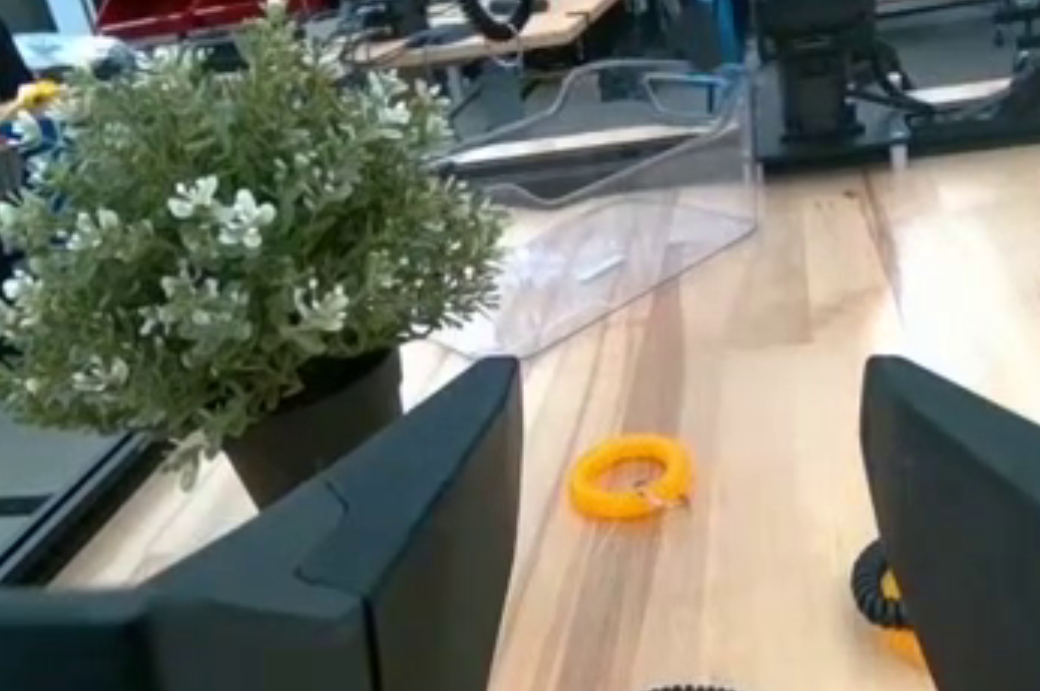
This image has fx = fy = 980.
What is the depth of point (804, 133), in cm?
76.2
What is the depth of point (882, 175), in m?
0.729
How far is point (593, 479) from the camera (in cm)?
43.9
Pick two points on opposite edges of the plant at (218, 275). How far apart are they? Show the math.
Real span: about 12.8 cm
Edge pixels: (111, 82), (285, 395)
Span in the image = sqrt((285 - 111)^2 + (395 - 82)^2) = 358 px
